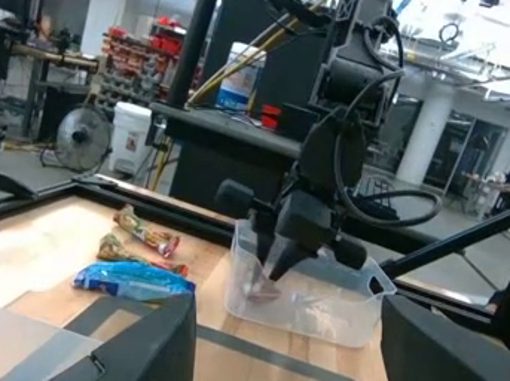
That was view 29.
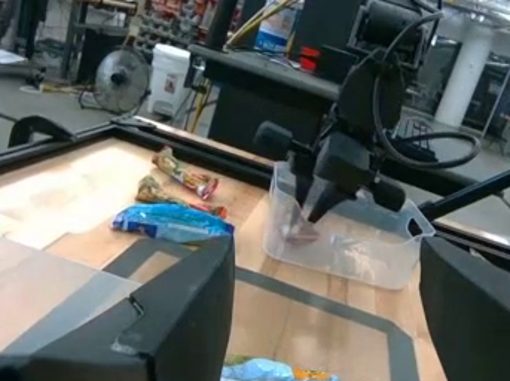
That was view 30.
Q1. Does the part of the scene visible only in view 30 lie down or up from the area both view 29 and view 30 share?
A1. Down.

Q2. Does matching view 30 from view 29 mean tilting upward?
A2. No.

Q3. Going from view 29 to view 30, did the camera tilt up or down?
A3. Down.

